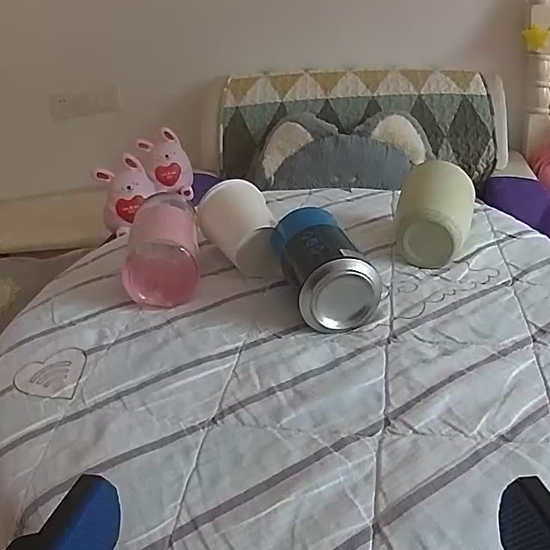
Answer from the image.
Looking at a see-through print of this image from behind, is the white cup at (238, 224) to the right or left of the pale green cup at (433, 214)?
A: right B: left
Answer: A
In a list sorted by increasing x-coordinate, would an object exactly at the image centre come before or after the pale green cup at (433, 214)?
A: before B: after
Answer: A
